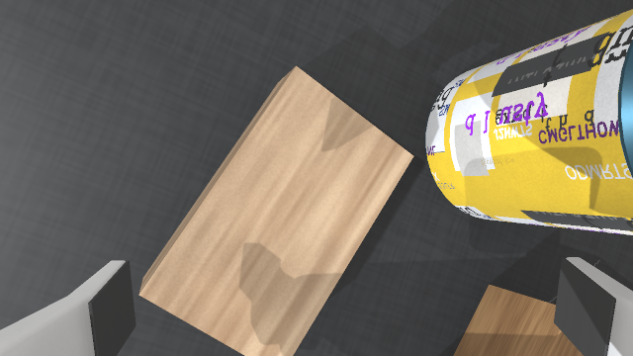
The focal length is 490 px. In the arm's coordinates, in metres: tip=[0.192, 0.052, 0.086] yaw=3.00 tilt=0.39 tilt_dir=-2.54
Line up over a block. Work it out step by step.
Block: pixel (278, 221)
Spot straight below the gripper: (280, 253)
Error right in the picture ≈ -0.001 m
Error up in the picture ≈ 0.012 m
Picture right, in the arm's axes = (cos(yaw), sin(yaw)) = (cos(3.00), sin(3.00)) = (-0.990, 0.141)
Picture up, in the arm's axes = (-sin(yaw), cos(yaw)) = (-0.141, -0.990)
Move = error right · picture right + error up · picture up = -0.001 · (-0.990, 0.141) + 0.012 · (-0.141, -0.990) = (-0.001, -0.012) m
New position = tip + move = (0.192, 0.052) + (-0.001, -0.012) = (0.191, 0.040) m
Distance to move = √((-0.001)² + (-0.012)²) = 0.012 m
Lined up to begin with (within 0.02 m)? 0.012 < 0.02, so yes
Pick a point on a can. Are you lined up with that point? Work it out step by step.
Can: pixel (542, 133)
Spot straight below the gripper: (280, 253)
Error right in the picture ≈ 0.075 m
Error up in the picture ≈ 0.041 m
Picture right, in the arm's axes = (cos(yaw), sin(yaw)) = (cos(3.00), sin(3.00)) = (-0.990, 0.141)
Picture up, in the arm's axes = (-sin(yaw), cos(yaw)) = (-0.141, -0.990)
Move = error right · picture right + error up · picture up = 0.075 · (-0.990, 0.141) + 0.041 · (-0.141, -0.990) = (-0.080, -0.030) m
New position = tip + move = (0.192, 0.052) + (-0.080, -0.030) = (0.112, 0.022) m
Distance to move = √((-0.080)² + (-0.030)²) = 0.085 m
Lined up (within 0.02 m)? 0.085 ≥ 0.02, so no
